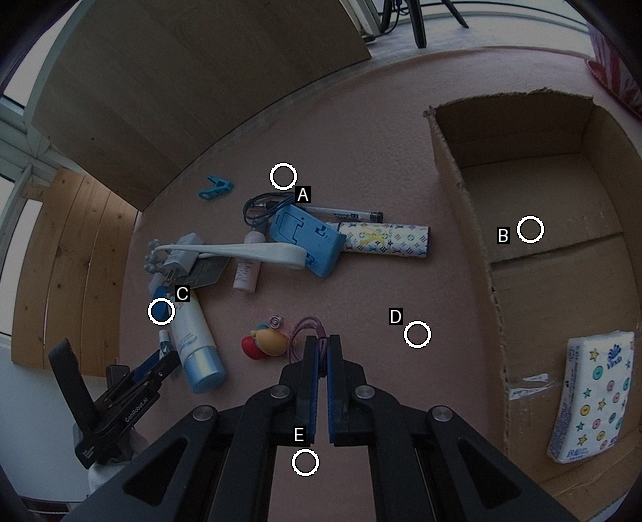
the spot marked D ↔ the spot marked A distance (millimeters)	199
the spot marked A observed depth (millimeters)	242
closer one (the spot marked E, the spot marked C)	spot marked E
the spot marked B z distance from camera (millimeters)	121
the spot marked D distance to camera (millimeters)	150
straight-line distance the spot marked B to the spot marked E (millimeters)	239
